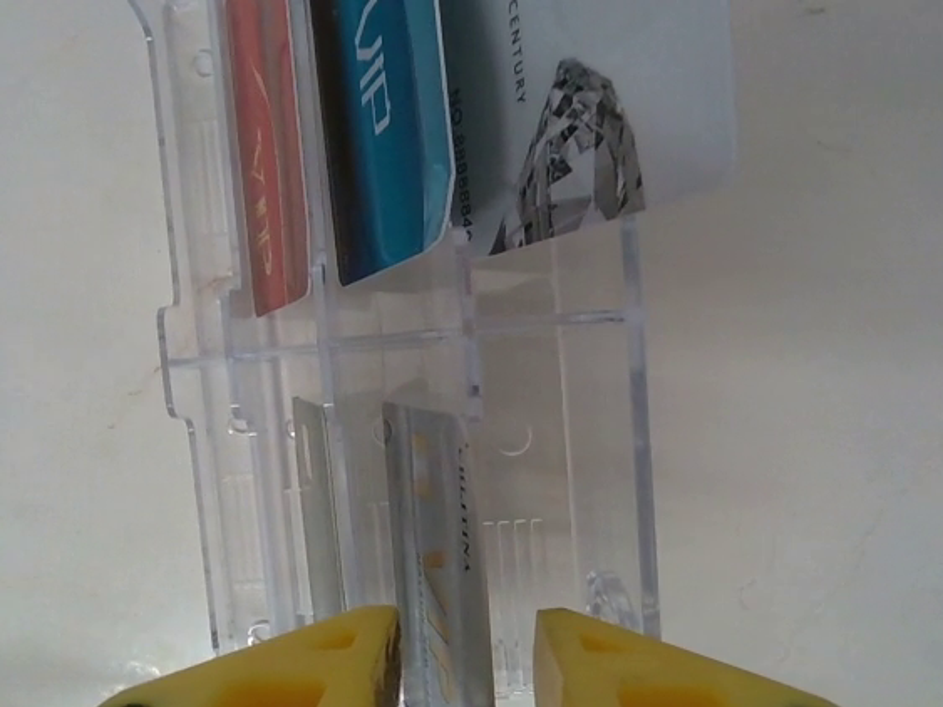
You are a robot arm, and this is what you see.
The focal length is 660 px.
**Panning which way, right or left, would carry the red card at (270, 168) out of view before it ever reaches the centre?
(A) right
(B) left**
A

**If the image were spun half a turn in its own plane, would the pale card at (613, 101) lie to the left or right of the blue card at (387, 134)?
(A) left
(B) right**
A

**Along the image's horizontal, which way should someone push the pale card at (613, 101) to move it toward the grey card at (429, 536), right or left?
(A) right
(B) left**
B

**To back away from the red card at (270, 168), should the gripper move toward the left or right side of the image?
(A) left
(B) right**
B

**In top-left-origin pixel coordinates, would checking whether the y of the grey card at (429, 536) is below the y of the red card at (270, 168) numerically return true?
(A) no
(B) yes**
A

